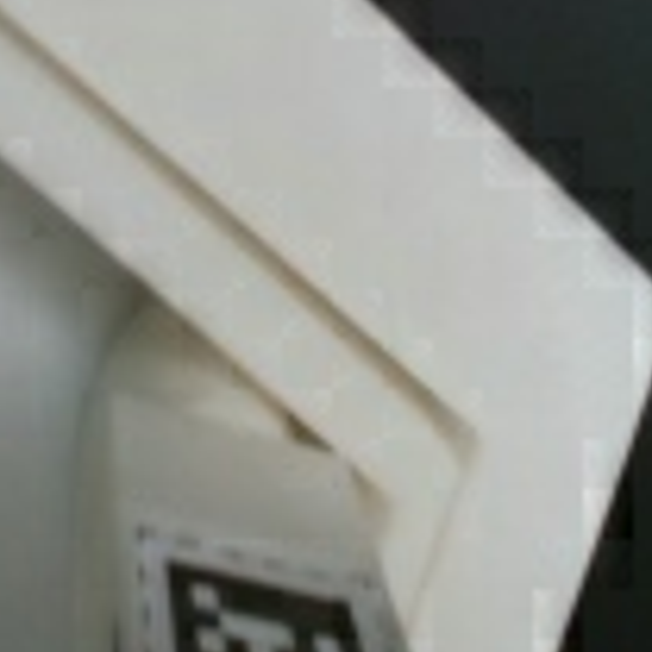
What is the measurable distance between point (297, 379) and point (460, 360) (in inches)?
0.82

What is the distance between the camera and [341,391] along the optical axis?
12.5cm

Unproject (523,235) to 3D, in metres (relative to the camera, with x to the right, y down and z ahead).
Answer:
(0.024, -0.006, 0.126)

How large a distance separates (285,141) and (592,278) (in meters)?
0.042

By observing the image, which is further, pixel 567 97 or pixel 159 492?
pixel 567 97

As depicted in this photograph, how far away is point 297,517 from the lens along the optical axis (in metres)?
0.113

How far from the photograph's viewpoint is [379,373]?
0.413 ft

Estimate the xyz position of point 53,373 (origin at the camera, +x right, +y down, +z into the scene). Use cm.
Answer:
(-4.0, 0.4, 14.2)

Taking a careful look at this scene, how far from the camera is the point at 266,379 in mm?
122

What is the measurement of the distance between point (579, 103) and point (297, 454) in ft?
0.202

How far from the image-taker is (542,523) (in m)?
0.135

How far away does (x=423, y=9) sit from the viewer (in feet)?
0.487

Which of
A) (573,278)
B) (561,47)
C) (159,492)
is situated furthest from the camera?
(561,47)

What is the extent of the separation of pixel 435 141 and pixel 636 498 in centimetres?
7.2

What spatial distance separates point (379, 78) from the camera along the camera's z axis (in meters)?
0.117

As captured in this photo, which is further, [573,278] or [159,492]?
[573,278]

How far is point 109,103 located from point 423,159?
3.8cm

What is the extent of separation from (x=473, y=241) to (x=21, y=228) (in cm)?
6.3

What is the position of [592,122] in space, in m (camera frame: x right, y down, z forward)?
(0.041, -0.018, 0.158)

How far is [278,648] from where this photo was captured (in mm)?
96

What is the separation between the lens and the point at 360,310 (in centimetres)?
12.2

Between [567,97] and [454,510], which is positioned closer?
[454,510]

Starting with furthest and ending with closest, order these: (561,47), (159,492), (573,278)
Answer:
(561,47) > (573,278) > (159,492)
